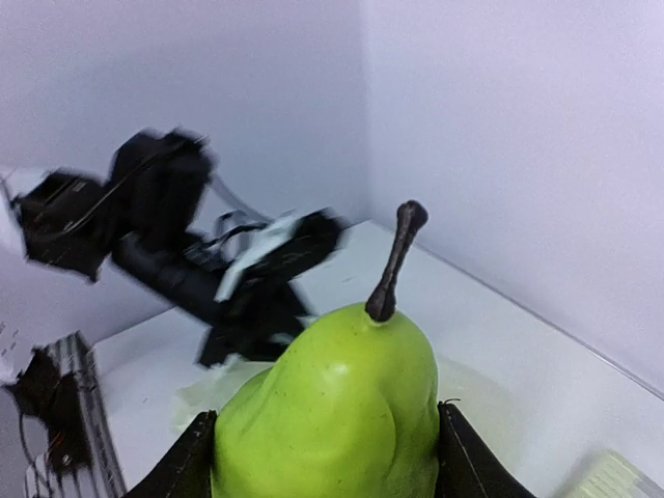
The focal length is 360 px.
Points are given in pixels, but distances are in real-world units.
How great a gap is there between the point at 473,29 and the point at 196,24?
464 mm

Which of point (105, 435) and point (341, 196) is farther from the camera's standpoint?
point (341, 196)

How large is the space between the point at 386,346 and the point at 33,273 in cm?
67.9

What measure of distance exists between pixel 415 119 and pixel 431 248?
0.29 m

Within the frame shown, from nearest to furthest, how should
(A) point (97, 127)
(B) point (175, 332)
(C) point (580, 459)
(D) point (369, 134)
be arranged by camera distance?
(C) point (580, 459) < (A) point (97, 127) < (B) point (175, 332) < (D) point (369, 134)

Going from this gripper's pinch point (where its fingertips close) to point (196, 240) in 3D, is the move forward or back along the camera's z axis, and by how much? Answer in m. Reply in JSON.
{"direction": "forward", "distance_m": 0.168}

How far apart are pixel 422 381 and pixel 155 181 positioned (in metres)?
0.22

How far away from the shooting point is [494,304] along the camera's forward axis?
2.010 ft

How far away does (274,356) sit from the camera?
0.28 metres

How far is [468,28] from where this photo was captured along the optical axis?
1.606 ft

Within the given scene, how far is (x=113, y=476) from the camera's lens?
373 mm

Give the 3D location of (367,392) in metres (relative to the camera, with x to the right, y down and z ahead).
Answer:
(0.009, 0.028, 0.066)

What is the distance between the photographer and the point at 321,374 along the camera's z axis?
0.07m

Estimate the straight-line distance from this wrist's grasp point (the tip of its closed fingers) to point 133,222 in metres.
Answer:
0.22

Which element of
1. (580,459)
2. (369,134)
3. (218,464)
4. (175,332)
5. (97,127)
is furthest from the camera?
(369,134)

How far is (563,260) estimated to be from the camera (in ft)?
1.69

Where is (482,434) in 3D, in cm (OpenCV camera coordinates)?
(21.5, 25.1, 40.9)

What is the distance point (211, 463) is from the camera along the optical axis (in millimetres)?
84

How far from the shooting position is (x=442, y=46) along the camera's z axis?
548 mm

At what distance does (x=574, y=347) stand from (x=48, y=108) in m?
0.95

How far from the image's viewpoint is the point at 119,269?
0.863ft

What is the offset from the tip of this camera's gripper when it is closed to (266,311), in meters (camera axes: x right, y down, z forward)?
(-0.043, -0.006, 0.167)

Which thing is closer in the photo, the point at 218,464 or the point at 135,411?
the point at 218,464

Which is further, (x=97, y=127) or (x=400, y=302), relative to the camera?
(x=400, y=302)

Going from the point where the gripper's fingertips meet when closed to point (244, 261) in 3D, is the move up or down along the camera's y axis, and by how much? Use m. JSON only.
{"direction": "up", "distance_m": 0.044}

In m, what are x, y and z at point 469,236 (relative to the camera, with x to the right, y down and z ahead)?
(0.294, -0.028, 0.685)

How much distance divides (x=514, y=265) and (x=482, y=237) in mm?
84
